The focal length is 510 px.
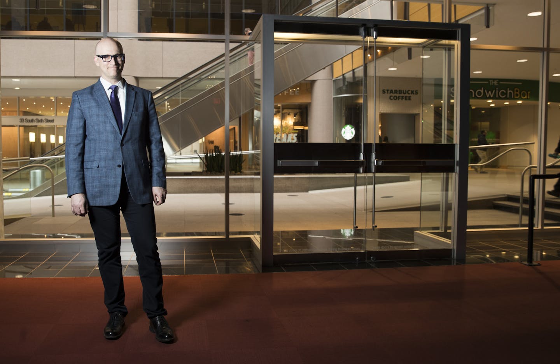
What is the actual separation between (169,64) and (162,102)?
0.44 metres

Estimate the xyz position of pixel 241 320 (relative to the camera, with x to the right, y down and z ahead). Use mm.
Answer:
(-253, 918, 3344)

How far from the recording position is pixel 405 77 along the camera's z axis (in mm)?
5254

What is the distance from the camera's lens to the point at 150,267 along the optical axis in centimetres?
296

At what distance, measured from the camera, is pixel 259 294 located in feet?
13.0

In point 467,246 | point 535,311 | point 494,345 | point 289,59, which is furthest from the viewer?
point 467,246

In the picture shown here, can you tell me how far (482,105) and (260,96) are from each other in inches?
126

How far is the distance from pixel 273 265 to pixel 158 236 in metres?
1.55

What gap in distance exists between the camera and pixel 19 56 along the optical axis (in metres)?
5.49

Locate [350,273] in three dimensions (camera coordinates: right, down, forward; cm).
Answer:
(65, 85, 467)

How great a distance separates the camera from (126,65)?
18.2 feet

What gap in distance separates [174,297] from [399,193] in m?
2.66

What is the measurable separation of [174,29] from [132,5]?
0.51 metres

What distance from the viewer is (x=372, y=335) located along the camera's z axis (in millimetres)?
3086

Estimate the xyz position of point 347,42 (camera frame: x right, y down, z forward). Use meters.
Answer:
(0.68, -1.42, 5.12)

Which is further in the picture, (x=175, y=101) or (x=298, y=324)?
(x=175, y=101)

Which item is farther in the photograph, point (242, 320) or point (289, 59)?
point (289, 59)

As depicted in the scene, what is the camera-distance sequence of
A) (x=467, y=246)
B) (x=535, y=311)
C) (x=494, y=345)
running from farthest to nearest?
(x=467, y=246)
(x=535, y=311)
(x=494, y=345)

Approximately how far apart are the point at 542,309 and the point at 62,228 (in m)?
4.79

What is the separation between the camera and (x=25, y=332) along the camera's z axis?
3080 millimetres

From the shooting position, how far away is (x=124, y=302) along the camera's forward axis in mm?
3682

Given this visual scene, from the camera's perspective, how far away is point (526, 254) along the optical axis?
18.1ft

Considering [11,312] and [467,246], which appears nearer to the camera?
[11,312]
